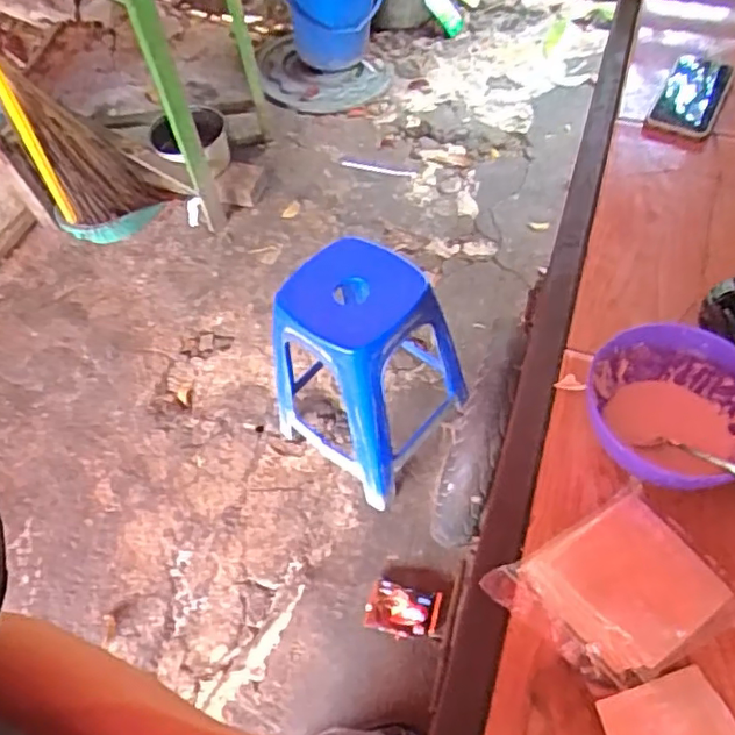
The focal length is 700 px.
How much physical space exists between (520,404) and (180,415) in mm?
1191

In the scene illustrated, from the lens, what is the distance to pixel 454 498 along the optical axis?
47.11 inches

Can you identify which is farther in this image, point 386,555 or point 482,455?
point 386,555

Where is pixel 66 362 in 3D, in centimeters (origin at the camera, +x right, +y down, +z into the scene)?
(-80.7, -1.4, 187.9)

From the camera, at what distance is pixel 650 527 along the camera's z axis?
57.4cm

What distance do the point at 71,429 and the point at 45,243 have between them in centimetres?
68.0

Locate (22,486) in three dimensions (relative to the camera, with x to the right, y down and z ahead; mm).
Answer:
(-794, 274, 1611)

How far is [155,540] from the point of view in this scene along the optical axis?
1.532 m

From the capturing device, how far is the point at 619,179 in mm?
885

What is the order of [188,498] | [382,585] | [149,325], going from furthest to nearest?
[149,325] → [188,498] → [382,585]

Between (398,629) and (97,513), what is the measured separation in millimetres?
716

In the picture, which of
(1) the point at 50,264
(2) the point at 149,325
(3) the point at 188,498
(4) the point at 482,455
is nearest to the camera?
(4) the point at 482,455

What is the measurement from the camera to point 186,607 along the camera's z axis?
1.456 metres

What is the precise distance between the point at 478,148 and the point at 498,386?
1421mm

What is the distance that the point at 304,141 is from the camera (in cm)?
234.5

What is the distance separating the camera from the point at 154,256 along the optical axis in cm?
208.2

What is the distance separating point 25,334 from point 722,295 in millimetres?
1799

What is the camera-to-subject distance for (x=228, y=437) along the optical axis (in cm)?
167.6

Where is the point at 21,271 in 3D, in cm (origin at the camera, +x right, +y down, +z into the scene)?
(-100.7, -27.9, 203.8)

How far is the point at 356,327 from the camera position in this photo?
1296 millimetres

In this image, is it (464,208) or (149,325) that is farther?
(464,208)

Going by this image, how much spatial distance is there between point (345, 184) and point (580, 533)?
1803 mm

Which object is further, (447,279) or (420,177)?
(420,177)
